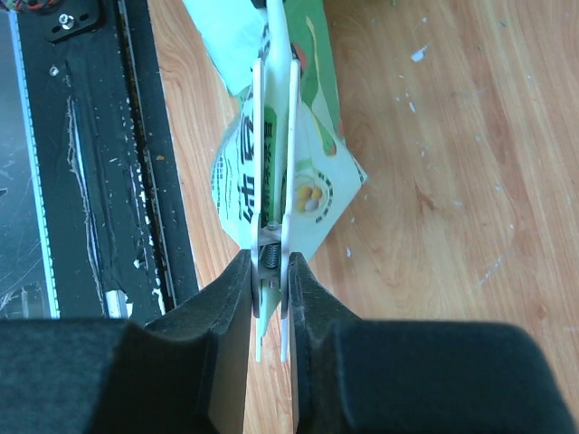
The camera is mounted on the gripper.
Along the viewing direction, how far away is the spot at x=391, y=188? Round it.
28 centimetres
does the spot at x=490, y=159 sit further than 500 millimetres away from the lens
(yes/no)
no
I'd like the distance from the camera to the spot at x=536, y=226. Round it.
25 centimetres
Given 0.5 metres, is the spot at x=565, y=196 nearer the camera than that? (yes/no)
yes
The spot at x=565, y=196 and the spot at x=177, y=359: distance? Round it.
29 centimetres
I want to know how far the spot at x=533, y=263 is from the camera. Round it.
25 centimetres
